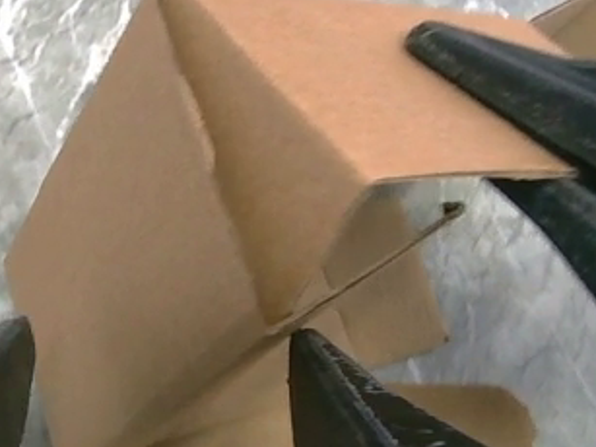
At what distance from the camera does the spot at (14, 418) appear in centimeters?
13.1 cm.

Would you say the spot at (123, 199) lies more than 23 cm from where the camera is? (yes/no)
No.

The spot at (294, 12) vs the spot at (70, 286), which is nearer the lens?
The spot at (294, 12).

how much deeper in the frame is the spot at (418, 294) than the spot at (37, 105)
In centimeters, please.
3.7 cm.

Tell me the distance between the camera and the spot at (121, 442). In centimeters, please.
15.5 cm.

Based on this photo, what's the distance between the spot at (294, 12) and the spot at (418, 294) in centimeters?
16.1 cm.

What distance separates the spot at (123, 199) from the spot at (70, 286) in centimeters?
3.5 cm.

